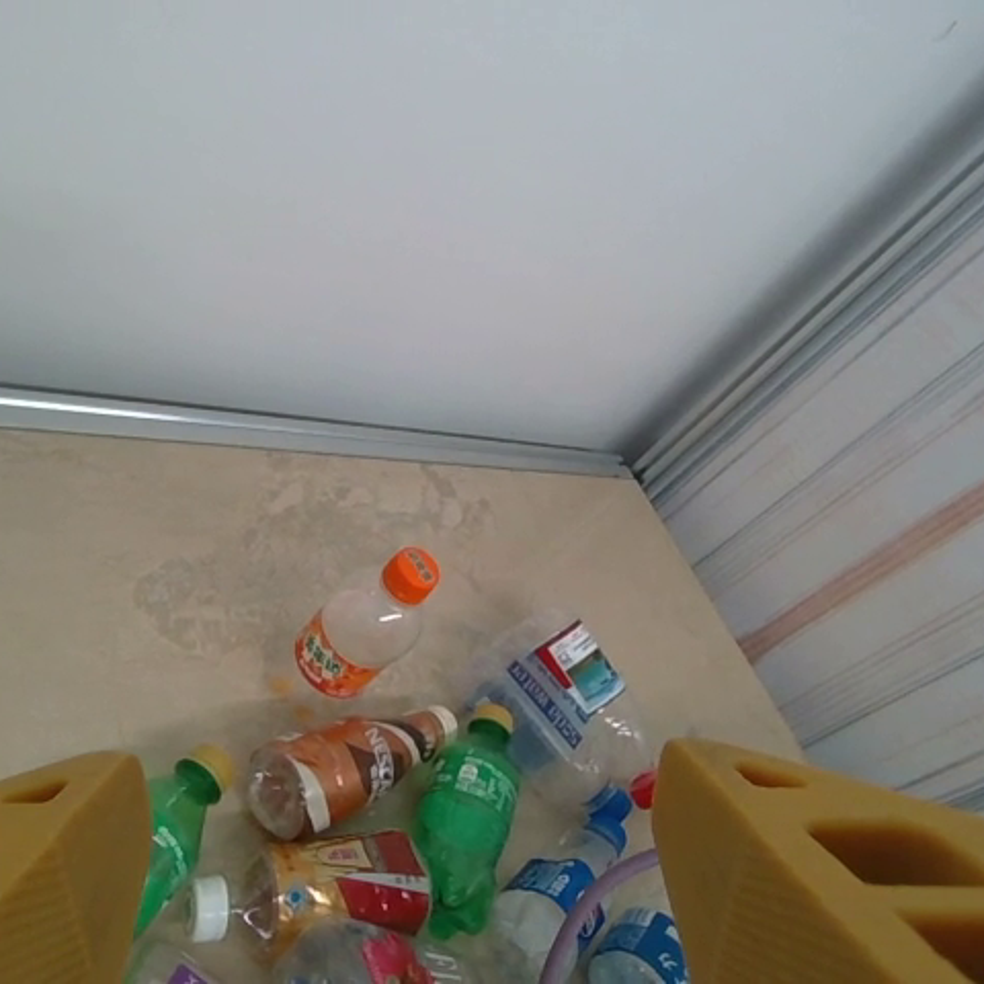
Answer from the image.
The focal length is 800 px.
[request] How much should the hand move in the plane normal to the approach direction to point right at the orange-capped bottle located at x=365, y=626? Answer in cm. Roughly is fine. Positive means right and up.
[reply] -2, -22
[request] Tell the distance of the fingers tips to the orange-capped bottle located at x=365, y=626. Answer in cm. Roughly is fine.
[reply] 39
